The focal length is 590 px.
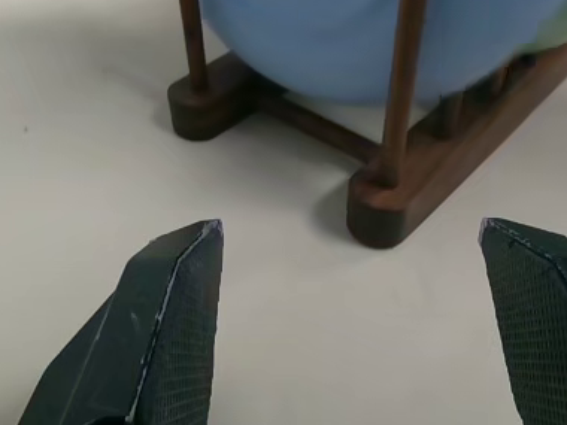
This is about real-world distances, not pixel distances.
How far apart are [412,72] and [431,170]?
0.048 meters

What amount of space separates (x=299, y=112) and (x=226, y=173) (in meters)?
0.041

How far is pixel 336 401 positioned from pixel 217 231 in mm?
68

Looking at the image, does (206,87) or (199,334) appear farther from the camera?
(206,87)

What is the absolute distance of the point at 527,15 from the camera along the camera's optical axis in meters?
0.157

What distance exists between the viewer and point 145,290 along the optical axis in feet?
0.239

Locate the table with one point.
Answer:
[0,172]

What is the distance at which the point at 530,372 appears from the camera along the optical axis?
83 mm

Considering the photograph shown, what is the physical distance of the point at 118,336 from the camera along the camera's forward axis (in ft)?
0.221

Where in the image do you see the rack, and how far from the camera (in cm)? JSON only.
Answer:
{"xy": [418, 179], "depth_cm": 20.2}

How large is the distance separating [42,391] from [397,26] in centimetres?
13.1

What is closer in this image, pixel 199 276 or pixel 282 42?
pixel 199 276

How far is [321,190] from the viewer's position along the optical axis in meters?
0.222

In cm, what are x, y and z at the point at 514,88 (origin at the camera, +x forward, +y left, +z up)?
(24.2, -9.7, 5.2)

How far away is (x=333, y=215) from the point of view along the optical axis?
8.36 inches

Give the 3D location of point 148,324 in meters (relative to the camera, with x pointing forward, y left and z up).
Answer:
(0.068, 0.015, -0.013)

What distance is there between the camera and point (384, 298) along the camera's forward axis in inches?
7.27

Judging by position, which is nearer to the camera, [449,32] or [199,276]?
[199,276]

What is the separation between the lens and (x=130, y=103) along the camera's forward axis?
25.9 centimetres
